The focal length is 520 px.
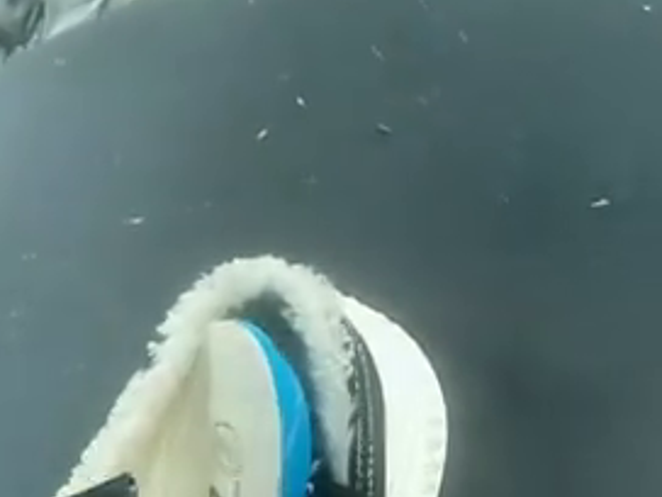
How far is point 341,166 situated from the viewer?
0.17m

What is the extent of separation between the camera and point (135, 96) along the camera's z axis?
23.3 centimetres

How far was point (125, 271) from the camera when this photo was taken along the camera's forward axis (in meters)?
0.20

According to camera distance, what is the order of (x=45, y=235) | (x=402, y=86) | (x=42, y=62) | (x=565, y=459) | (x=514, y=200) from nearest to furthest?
(x=565, y=459), (x=514, y=200), (x=402, y=86), (x=45, y=235), (x=42, y=62)

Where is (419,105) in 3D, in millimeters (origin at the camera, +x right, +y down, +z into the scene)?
(31, -47, 167)

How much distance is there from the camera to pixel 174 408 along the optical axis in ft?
0.38

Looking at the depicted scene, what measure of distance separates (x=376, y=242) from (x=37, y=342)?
0.559ft

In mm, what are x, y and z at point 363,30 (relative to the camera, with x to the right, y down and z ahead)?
(16, -83, 186)

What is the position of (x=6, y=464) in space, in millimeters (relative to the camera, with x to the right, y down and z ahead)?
(-160, 108, 204)

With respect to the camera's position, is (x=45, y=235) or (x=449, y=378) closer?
(x=449, y=378)

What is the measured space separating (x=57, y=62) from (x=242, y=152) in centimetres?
18.7

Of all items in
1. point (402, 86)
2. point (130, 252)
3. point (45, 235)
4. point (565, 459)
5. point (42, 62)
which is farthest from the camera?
point (42, 62)

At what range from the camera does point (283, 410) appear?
0.10m

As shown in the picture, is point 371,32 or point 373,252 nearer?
point 373,252

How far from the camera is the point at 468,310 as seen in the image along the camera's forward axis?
0.14 m

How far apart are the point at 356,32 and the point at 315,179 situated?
0.06m

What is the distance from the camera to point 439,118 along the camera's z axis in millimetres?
163

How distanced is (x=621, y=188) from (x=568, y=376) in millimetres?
55

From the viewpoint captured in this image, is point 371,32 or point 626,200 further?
point 371,32

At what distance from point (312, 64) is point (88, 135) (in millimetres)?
128

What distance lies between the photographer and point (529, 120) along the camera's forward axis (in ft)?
0.49

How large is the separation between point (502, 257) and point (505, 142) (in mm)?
36

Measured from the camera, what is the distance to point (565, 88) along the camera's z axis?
14.8 cm
